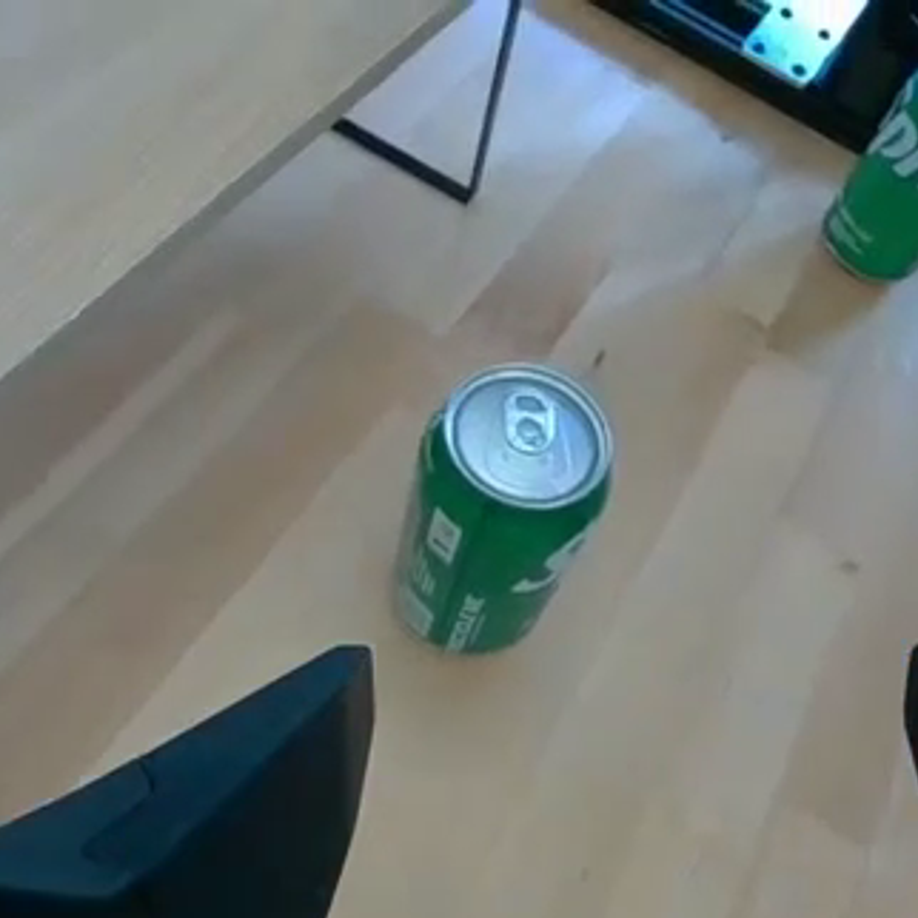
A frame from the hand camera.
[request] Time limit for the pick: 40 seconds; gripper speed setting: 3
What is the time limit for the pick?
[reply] 40 seconds
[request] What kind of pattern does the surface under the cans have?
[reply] Wood planks in lighter and darker tones
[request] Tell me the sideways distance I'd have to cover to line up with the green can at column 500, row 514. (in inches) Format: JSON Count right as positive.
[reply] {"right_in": -1.0}
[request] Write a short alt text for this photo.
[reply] Two green drink cans stand on a light wooden surface, seen from between the dark jaws of a gripper.
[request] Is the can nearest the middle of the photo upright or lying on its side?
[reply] It is standing upright.
